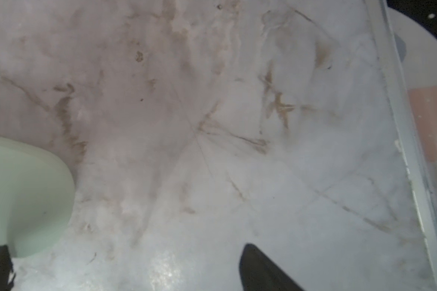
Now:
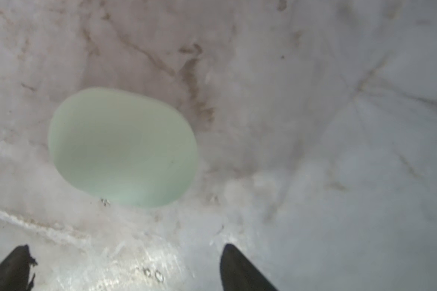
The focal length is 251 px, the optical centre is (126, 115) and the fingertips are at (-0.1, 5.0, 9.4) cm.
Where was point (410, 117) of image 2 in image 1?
[236, 152]
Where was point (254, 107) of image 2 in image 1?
[120, 141]
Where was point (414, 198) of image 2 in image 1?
[245, 219]
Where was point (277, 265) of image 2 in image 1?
[143, 288]
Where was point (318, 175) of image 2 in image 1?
[173, 201]
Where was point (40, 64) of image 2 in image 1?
out of view
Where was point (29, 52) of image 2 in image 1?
out of view
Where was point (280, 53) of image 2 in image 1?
[139, 96]
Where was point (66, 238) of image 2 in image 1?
out of view
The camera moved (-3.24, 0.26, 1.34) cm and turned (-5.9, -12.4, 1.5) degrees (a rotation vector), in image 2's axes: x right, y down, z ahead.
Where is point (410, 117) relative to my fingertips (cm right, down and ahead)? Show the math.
Match in image 1: (236, 152)
Lens distortion: small
Corrected for the turn = (236, 152) rotated by (5.9, 12.4, -1.5) degrees = (308, 125)
Shift in x = 308 - 410 = -102 px
Pixels from centre = 308 - 126 = 182 px
Depth = (focal length × move right - pixels from centre × move ahead) / shift = (251 × (-3.24) - 182 × 1.34) / (-102) = (-813.24 - 243.88) / (-102) = -1057.12 / (-102) = 10.4 cm
Right of the camera = (x - centre x) × depth / focal length = (410 - 126) × 10.4 / 251 = 11.8 cm
Down from the camera = (y - centre y) × depth / focal length = (117 - 115) × 10.4 / 251 = 0.1 cm
Offset = (right, down, depth) - fingertips = (11.8, 0.1, 10.4) - (-0.1, 5.0, 9.4) = (11.9, -4.9, 1.0) cm
Between the fingers? no
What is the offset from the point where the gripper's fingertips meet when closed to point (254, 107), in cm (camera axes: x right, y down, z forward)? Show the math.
Match in image 1: (120, 141)
Lens distortion: small
Corrected for the turn = (120, 141) rotated by (5.9, 12.4, -1.5) degrees = (175, 115)
Shift in x = 175 - 254 = -79 px
Pixels from centre = 175 - 126 = 49 px
Depth = (focal length × move right - pixels from centre × move ahead) / shift = (251 × (-3.24) - 49 × 1.34) / (-79) = (-813.24 - 65.66) / (-79) = -878.9 / (-79) = 11.1 cm
Right of the camera = (x - centre x) × depth / focal length = (254 - 126) × 11.1 / 251 = 5.7 cm
Down from the camera = (y - centre y) × depth / focal length = (107 - 115) × 11.1 / 251 = -0.4 cm
Offset = (right, down, depth) - fingertips = (5.7, -0.4, 11.1) - (-0.1, 5.0, 9.4) = (5.8, -5.4, 1.7) cm
Between the fingers? no
